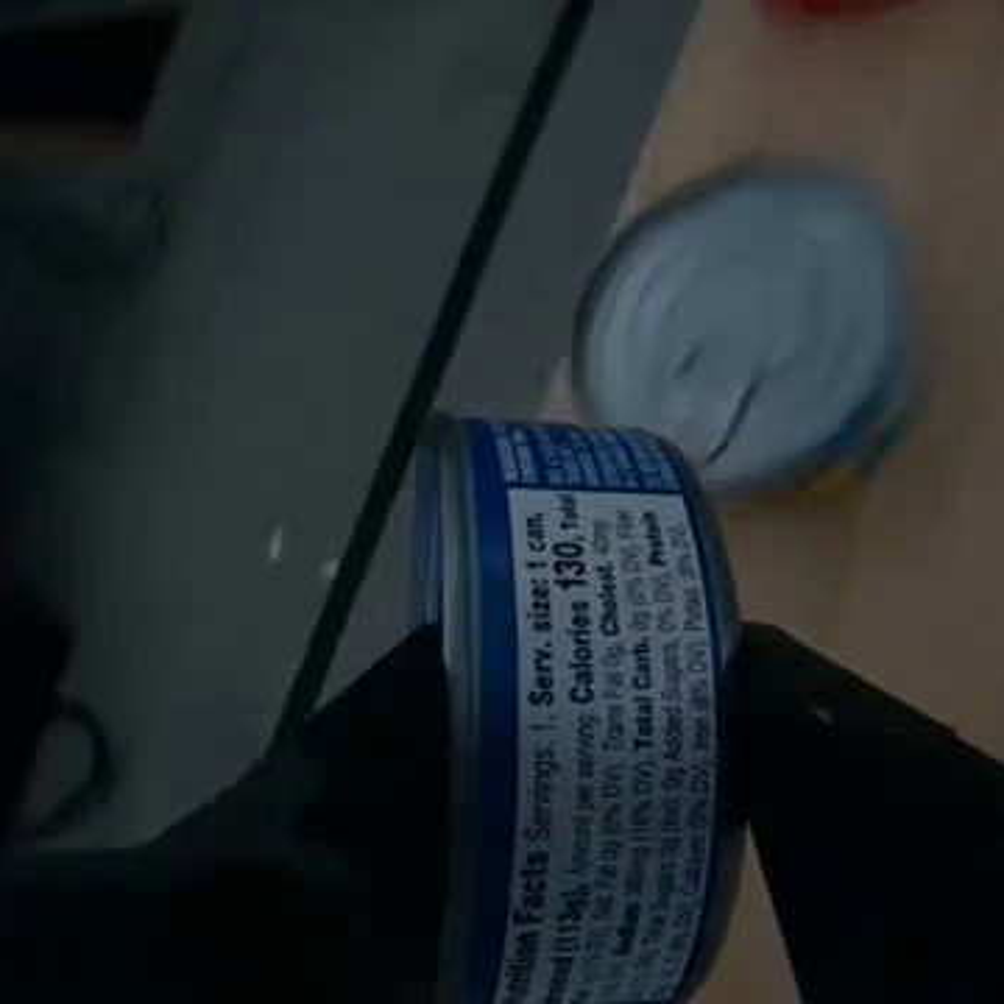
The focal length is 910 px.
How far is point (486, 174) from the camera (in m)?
1.788
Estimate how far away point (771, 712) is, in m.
0.088
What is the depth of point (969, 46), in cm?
23.6
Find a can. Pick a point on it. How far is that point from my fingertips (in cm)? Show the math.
Where the fingertips would meet: pixel (617, 668), depth ≈ 11.0 cm
Can: pixel (740, 316), depth ≈ 21.5 cm
Forward = object depth − fingertip depth = 21.5 − 11.0 = 10.5 cm
Right of the fingertips ≈ 3.9 cm
Down from the fingertips ≈ -6.5 cm
Straight-line distance = √(forward² + right² + down²) = √(10.5² + 3.9² + (-6.5)²) = 13.0 cm
